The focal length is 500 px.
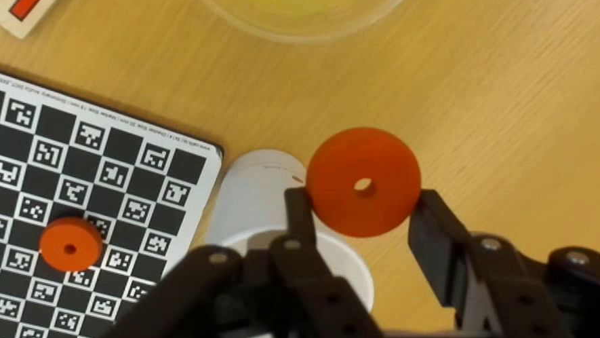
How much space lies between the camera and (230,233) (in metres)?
0.218

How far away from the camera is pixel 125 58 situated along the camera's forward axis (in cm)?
27.7

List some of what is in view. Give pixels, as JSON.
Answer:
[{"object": "clear cup", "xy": [304, 18]}]

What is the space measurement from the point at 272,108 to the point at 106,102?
3.90 inches

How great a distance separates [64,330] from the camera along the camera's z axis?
1.120 feet

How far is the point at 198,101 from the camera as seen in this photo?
29.5 cm

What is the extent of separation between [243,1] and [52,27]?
0.347 feet

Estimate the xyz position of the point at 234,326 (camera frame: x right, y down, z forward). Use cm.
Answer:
(-1.6, 3.7, 11.8)

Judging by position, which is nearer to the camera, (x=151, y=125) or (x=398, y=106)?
(x=151, y=125)

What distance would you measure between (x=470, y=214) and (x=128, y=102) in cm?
24.6

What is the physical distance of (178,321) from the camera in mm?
96

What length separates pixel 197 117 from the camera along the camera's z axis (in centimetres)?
30.0

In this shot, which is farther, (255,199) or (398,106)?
(398,106)

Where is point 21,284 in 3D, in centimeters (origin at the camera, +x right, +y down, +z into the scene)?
(-18.4, 7.6, 32.2)

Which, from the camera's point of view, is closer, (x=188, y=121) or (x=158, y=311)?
(x=158, y=311)

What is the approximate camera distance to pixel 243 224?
0.222m

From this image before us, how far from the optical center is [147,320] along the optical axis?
0.097 m

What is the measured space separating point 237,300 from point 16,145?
0.756 ft
